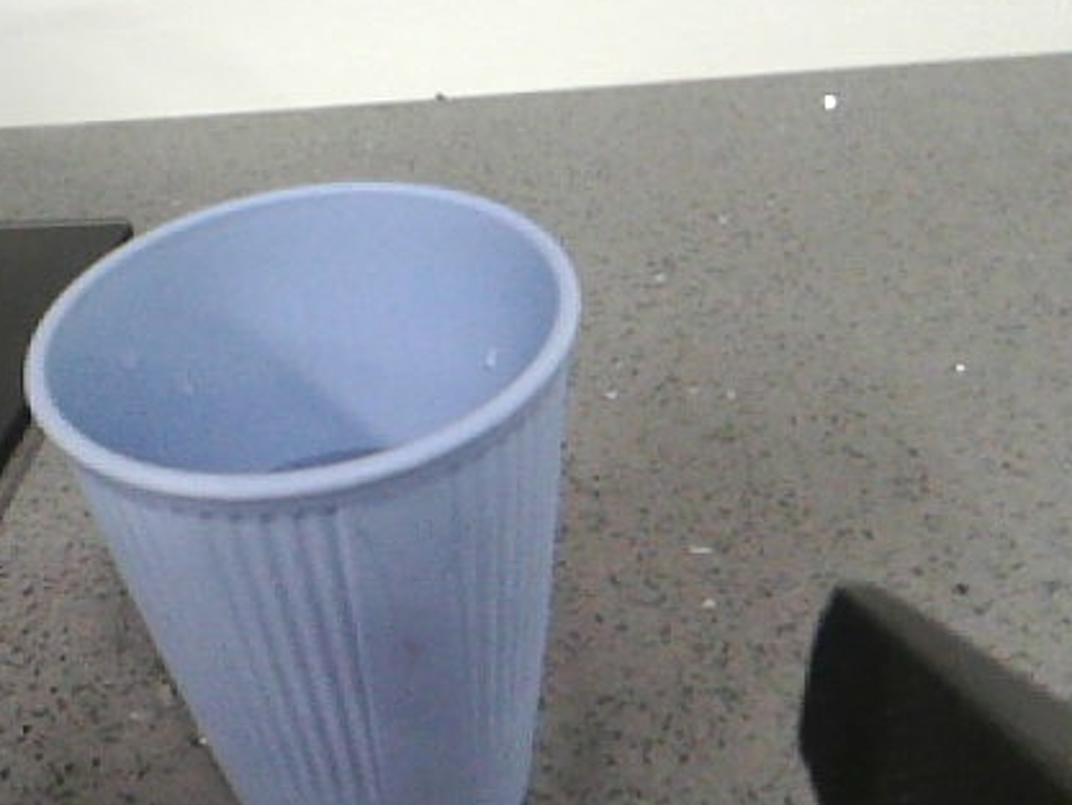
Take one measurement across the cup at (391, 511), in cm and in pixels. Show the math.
Actual span ≈ 11.5 cm
Endpoints: (230, 201), (528, 773)
Span in the image = √((528 - 230)² + (773 - 201)²) = 645 px
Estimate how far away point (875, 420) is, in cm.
31.6
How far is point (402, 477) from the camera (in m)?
0.158
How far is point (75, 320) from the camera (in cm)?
20.1
